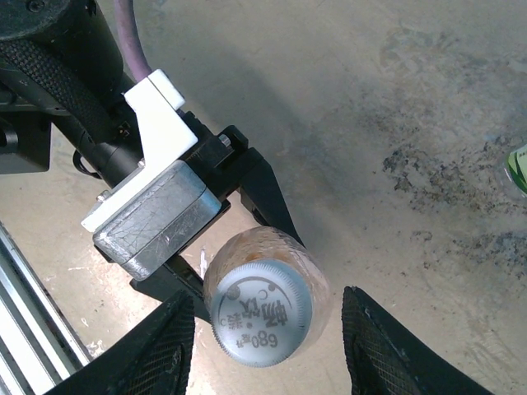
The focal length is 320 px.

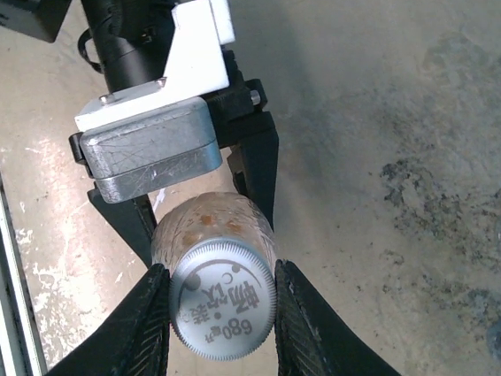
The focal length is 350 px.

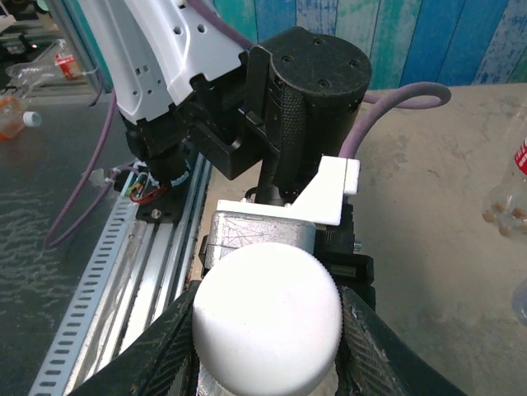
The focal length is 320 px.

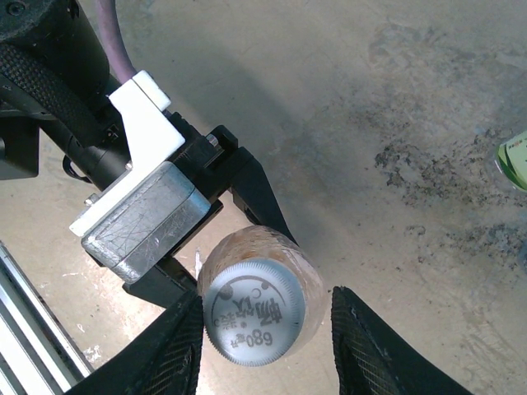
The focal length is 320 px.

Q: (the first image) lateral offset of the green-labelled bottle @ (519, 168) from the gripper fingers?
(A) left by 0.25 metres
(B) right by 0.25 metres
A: B
